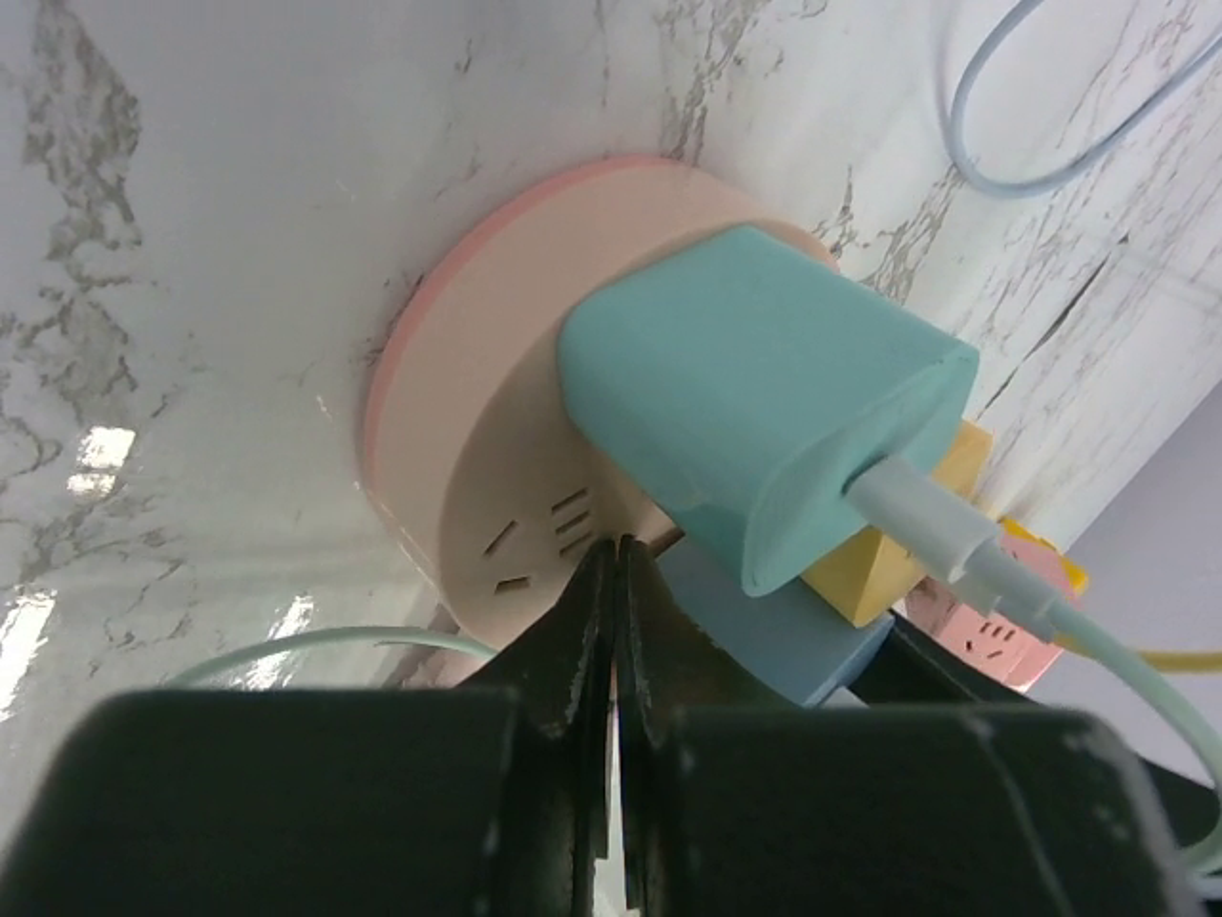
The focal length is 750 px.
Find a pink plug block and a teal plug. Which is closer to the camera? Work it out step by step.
Pink plug block: at (990, 644), depth ~ 37.2 cm
Teal plug: at (736, 373), depth ~ 9.7 cm
Compare the depths: 9.7 < 37.2
Answer: teal plug
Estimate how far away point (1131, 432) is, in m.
0.582
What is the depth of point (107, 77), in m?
0.084
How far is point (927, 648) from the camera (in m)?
0.164
